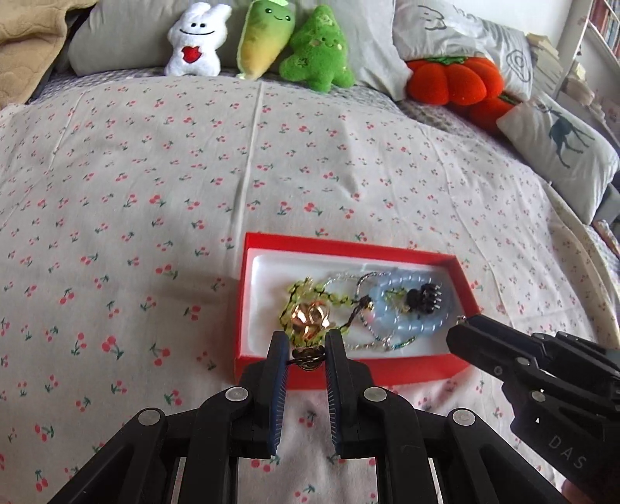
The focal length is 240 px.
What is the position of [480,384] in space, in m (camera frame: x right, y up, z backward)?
(0.155, -0.112, -0.210)

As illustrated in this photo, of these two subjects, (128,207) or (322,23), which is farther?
(322,23)

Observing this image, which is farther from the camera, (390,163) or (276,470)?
(390,163)

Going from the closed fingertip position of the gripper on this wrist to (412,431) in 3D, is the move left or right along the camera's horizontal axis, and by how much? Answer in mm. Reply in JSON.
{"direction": "right", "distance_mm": 27}

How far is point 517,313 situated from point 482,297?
6.1 centimetres

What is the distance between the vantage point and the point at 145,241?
22.4 centimetres

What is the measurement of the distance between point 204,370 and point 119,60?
0.73 meters

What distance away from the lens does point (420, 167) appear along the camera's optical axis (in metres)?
0.40

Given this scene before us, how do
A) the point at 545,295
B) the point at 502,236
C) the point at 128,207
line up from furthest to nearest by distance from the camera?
1. the point at 502,236
2. the point at 545,295
3. the point at 128,207

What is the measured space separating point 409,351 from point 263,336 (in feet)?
0.34

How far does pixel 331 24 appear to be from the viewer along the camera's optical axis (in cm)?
45.5

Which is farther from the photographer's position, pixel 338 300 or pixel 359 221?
pixel 359 221

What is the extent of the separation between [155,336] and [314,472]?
0.14m

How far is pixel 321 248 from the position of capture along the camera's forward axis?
0.698 feet

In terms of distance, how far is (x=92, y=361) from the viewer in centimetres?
14.8

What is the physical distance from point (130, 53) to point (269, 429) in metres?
0.77

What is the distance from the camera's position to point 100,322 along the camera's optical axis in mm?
167

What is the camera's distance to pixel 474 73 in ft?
1.89

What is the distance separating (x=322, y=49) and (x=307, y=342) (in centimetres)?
56.5

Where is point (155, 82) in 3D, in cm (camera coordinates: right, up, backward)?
(-24.6, 28.2, -33.9)

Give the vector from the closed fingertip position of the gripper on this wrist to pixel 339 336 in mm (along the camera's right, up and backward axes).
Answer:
(12, 4, 18)

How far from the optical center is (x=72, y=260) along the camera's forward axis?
7.47 inches

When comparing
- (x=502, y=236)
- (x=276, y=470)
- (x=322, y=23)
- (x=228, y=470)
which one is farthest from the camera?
(x=322, y=23)

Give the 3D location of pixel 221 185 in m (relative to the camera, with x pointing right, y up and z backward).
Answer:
(-0.095, 0.080, -0.287)

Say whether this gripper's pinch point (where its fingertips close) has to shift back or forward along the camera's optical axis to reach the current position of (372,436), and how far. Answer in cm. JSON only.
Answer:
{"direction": "back", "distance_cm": 6.5}

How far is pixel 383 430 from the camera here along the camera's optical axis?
0.210ft

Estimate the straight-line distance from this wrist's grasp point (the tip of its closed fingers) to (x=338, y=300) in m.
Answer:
0.07
